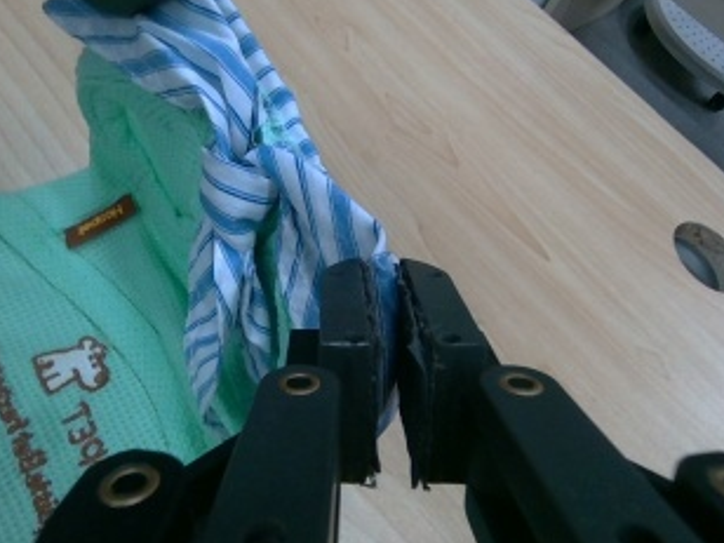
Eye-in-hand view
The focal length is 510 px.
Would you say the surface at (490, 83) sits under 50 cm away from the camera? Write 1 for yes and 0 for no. 1
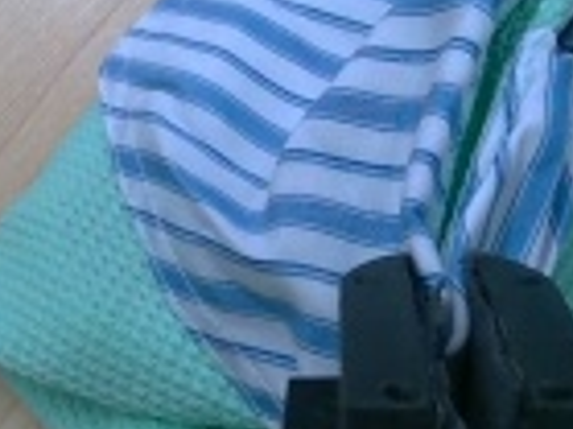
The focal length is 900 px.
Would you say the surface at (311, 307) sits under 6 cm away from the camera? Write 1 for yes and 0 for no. 0
